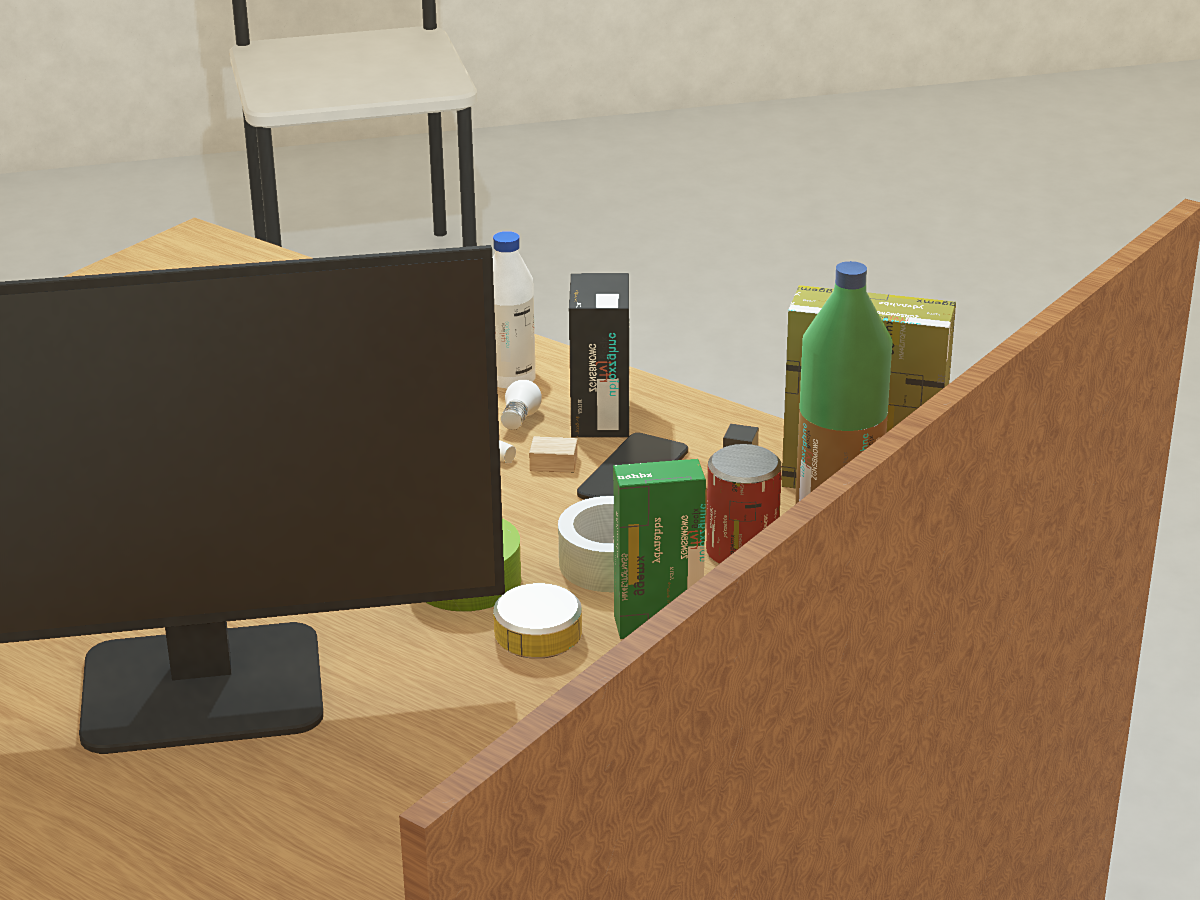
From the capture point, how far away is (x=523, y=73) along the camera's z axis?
5107 millimetres

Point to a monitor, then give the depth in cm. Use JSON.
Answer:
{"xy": [241, 474], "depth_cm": 190.0}

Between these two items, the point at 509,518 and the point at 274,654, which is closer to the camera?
the point at 274,654

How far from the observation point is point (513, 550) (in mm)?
2127

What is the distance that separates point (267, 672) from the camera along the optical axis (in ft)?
6.621

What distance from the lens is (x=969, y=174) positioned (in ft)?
16.004

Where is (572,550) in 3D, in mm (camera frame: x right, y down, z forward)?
(-27, 100, 2142)

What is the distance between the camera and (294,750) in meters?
1.932

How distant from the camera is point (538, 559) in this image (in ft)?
7.221

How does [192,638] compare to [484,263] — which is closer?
[484,263]

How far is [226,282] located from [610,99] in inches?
136.79

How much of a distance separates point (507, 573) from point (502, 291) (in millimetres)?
451

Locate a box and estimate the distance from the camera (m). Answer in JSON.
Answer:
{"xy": [599, 355], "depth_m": 2.364}

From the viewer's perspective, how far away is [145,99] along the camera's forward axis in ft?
16.152

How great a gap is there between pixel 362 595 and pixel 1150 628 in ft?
5.648

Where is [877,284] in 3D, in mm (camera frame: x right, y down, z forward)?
(567, -338, 4387)

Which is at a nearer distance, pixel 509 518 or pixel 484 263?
pixel 484 263

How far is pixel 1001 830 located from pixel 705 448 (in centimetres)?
54.9

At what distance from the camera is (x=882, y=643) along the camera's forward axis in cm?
172.6
